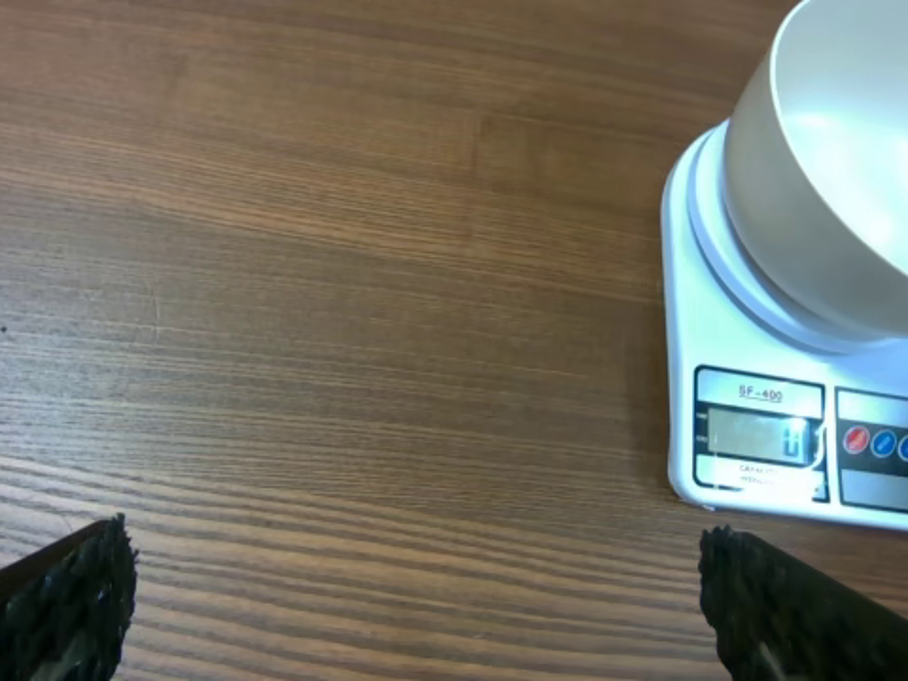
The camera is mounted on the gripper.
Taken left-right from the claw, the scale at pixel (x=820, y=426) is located 0.181 metres to the right.
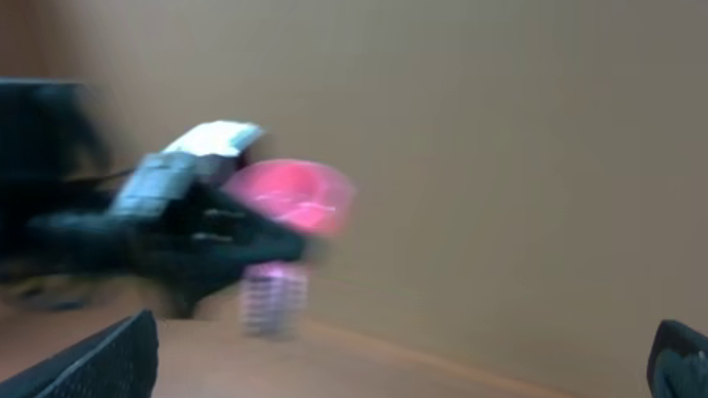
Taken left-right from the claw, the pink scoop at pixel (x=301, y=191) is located 0.084 metres to the left.
